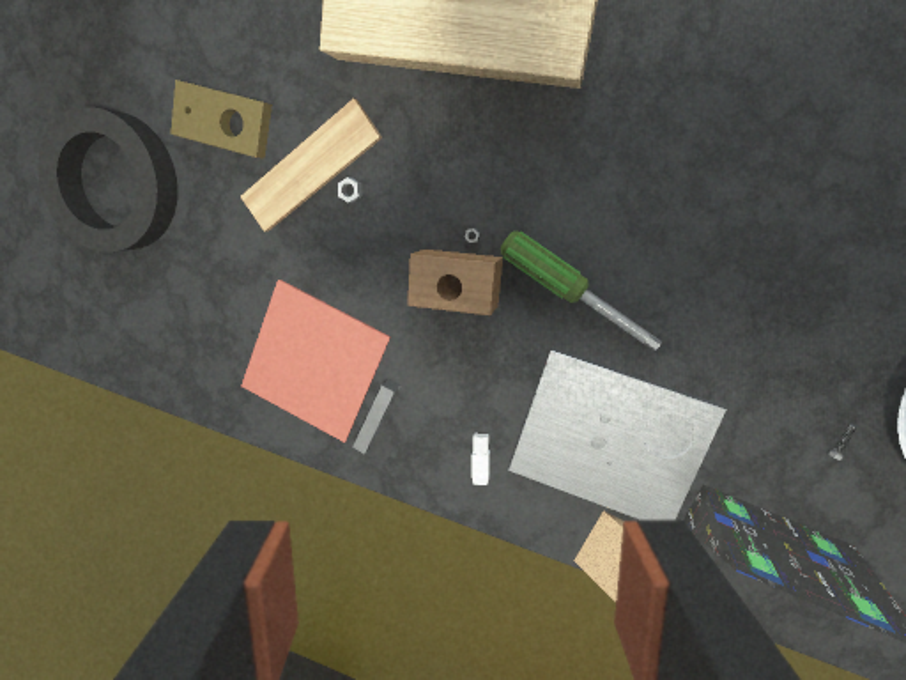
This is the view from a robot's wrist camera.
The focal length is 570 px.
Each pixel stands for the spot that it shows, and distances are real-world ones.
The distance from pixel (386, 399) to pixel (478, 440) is 8.0 cm.
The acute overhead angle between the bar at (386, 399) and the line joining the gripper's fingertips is 64°.
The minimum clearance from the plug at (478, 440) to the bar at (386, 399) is 7.1 cm.
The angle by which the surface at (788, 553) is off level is 90°.
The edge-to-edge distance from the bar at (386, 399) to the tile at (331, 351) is 1.1 cm.
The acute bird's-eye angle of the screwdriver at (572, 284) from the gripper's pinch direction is 33°.
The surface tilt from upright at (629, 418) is 90°.
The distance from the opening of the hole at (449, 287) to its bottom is 3.4 cm.
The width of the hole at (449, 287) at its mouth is 1.9 cm.
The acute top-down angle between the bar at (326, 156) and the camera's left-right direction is 35°.
